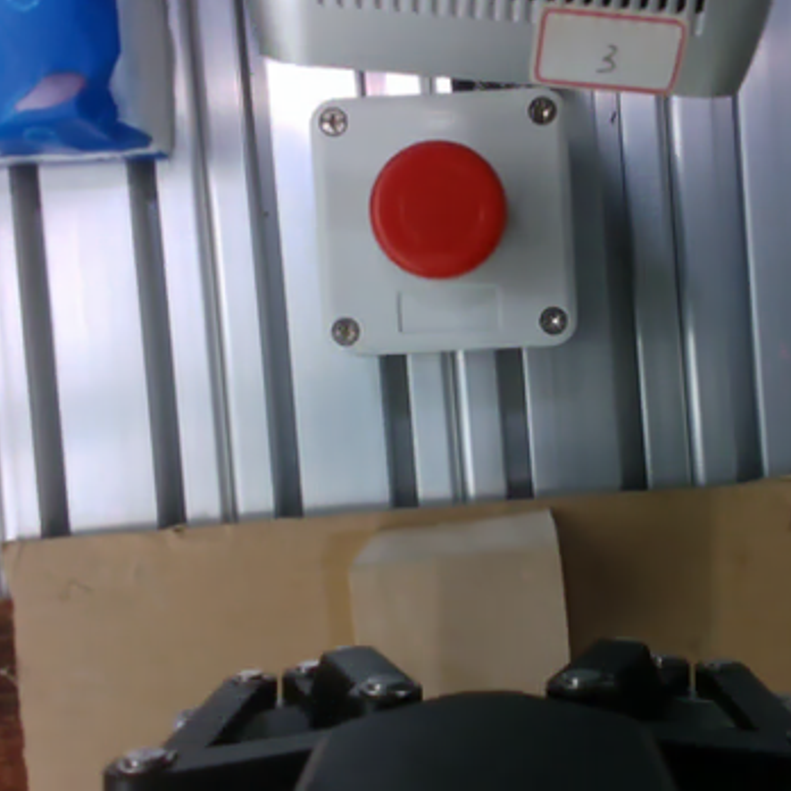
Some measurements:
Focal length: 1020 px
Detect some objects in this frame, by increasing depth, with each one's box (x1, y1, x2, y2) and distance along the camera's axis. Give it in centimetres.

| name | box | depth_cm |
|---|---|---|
| red emergency stop button | [370, 141, 507, 280] | 25.0 |
| brown cardboard sheet | [350, 511, 571, 698] | 28.8 |

